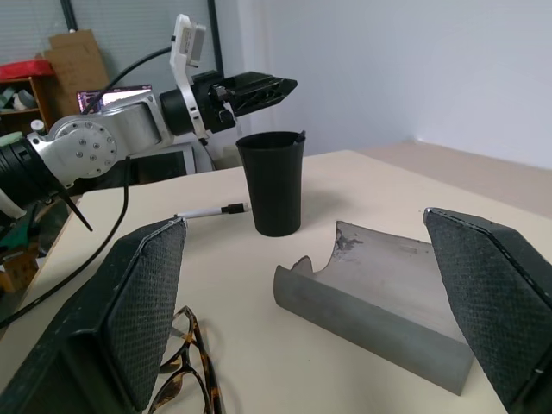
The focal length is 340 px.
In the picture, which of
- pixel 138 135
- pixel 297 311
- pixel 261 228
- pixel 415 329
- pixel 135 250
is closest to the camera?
pixel 135 250

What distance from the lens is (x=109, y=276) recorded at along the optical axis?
6.4cm

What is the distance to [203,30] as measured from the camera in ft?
1.09

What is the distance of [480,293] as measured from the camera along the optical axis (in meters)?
0.07

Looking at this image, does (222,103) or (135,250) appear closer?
(135,250)

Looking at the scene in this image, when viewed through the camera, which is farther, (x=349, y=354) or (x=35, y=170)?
(x=35, y=170)

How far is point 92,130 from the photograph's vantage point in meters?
0.32

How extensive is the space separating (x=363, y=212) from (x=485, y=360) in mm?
407

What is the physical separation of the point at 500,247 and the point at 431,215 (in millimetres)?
28

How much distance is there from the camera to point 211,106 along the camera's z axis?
0.35 metres

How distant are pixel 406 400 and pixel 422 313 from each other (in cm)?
8.3

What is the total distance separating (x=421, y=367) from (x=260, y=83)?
0.29 m

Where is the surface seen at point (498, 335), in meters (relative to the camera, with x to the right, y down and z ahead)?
(0.046, 0.027, 0.070)

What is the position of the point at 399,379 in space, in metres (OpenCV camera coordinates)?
(0.082, 0.114, 0.221)

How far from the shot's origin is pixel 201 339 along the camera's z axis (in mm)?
262

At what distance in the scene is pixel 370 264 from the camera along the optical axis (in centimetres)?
33.4

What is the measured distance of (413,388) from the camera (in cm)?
21.5

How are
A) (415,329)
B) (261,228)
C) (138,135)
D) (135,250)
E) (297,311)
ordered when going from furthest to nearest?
1. (261,228)
2. (138,135)
3. (297,311)
4. (415,329)
5. (135,250)

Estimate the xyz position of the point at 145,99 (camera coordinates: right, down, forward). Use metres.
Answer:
(-0.129, -0.107, 0.341)

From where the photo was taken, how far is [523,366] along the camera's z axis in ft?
0.21

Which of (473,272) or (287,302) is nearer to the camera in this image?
(473,272)

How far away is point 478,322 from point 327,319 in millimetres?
201

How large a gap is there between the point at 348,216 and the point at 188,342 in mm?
292
